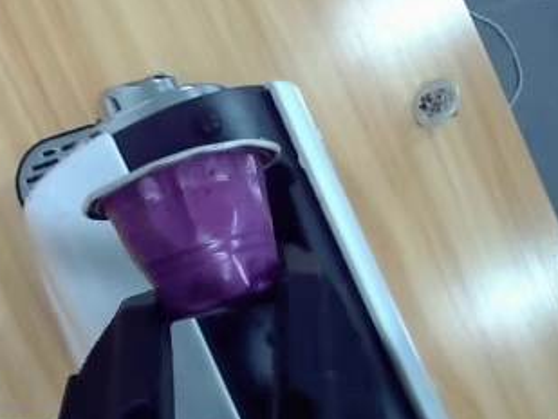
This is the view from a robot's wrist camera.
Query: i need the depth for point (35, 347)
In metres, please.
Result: 0.308 m
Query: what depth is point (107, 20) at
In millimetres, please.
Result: 385 mm
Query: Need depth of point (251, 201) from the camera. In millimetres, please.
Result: 110 mm
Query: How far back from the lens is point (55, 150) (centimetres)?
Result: 32.2 cm
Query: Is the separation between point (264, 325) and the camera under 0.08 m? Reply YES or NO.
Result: NO
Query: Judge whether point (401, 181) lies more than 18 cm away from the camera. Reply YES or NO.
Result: YES
